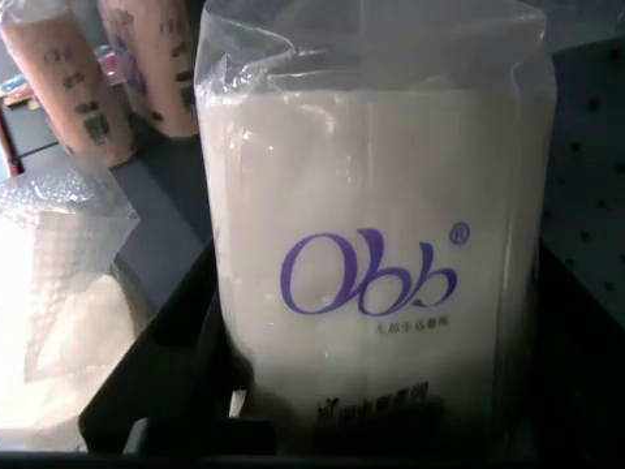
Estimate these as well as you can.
Query: Say which is nearer to the lens: the surface at (x=128, y=326) or the surface at (x=190, y=145).
Result: The surface at (x=128, y=326).
Query: What's the depth of the surface at (x=115, y=145) in this frame?
Result: Roughly 55.7 cm.
Query: distance camera the surface at (x=78, y=308)
Result: Roughly 20.0 cm.
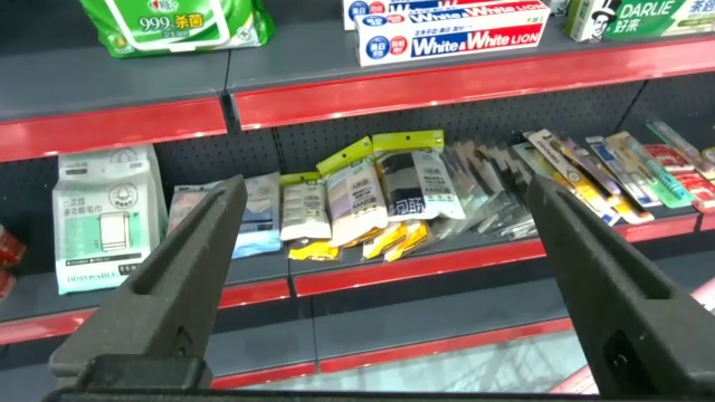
Query: Say which is nearer to the lens: the surface at (x=93, y=145) or the surface at (x=695, y=182).
Result: The surface at (x=93, y=145).
Query: What's the depth of the surface at (x=647, y=25) in this frame?
Result: Roughly 42.6 cm.
Query: distance camera the surface at (x=673, y=261)
Result: Roughly 108.6 cm.
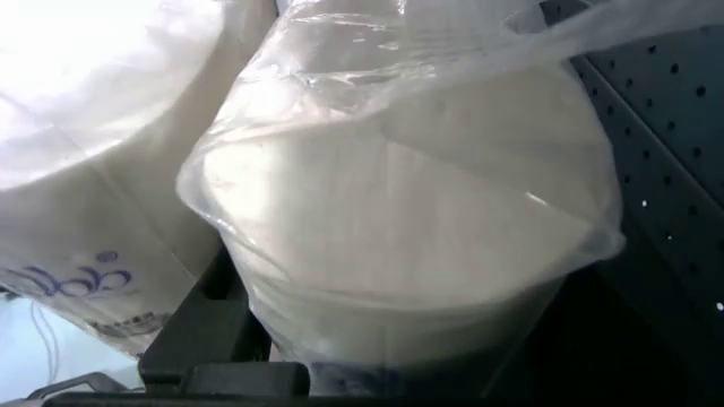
Query: Say which is nearer to the lens: the surface at (x=682, y=275) or the surface at (x=622, y=114).
Result: The surface at (x=682, y=275).
Query: What's the depth of the surface at (x=675, y=95) in this frame?
Result: Roughly 22.9 cm.
Query: distance camera the surface at (x=626, y=88)
Result: Roughly 26.5 cm.
